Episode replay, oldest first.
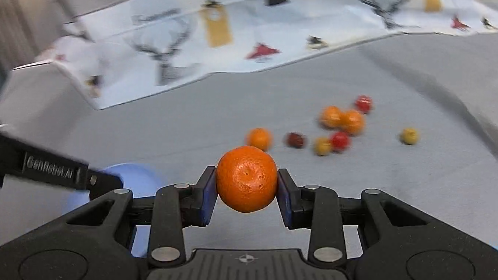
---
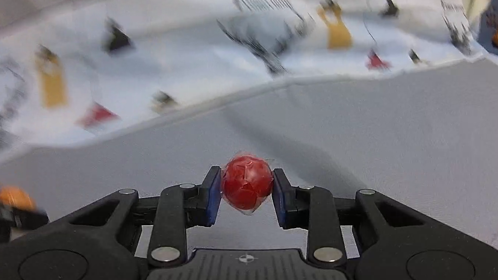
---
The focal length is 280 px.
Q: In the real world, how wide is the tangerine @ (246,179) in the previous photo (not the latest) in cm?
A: 2.9
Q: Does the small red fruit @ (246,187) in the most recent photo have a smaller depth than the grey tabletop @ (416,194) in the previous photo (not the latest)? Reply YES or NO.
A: YES
